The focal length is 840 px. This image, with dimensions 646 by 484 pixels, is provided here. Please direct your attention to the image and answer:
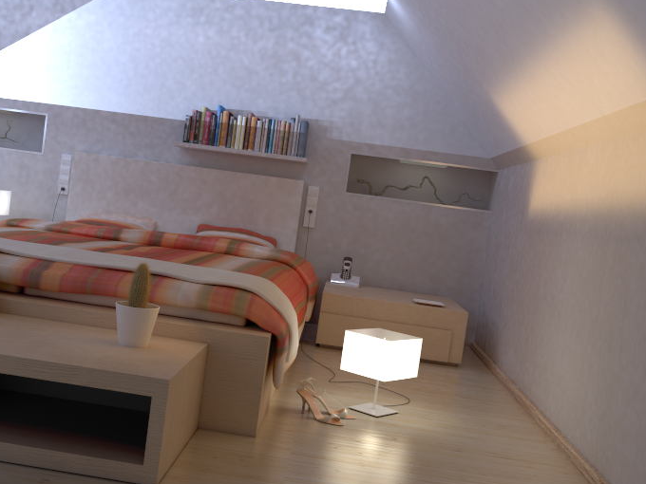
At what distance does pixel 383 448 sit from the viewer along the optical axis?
3.04 m

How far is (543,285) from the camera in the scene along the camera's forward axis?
163 inches

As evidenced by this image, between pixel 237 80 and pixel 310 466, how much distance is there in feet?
12.3

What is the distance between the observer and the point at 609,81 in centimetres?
300

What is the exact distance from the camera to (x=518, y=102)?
4.26 metres

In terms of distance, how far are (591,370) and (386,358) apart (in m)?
0.77

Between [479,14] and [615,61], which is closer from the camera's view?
[615,61]

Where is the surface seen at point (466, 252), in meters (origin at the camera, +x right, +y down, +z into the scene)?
(0.99, 0.08, 5.91)

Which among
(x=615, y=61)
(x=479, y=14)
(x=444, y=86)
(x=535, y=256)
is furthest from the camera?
(x=444, y=86)

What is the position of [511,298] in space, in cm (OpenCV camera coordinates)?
(106, 32, 484)

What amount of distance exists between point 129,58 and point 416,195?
2284 mm

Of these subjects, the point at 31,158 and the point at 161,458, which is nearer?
the point at 161,458

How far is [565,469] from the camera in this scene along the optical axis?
3.12m

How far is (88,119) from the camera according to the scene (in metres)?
5.96

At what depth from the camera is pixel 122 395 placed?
2.85 meters

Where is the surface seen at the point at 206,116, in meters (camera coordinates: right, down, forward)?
(-0.80, -0.86, 5.73)

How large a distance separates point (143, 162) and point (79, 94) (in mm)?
707

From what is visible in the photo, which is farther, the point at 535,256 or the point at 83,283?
the point at 535,256

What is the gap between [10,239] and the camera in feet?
11.9

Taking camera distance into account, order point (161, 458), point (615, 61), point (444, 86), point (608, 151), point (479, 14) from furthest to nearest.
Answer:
point (444, 86) > point (479, 14) > point (608, 151) > point (615, 61) > point (161, 458)

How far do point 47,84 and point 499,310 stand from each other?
3505mm

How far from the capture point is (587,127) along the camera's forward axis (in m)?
3.54

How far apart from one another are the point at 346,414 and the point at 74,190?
328 centimetres
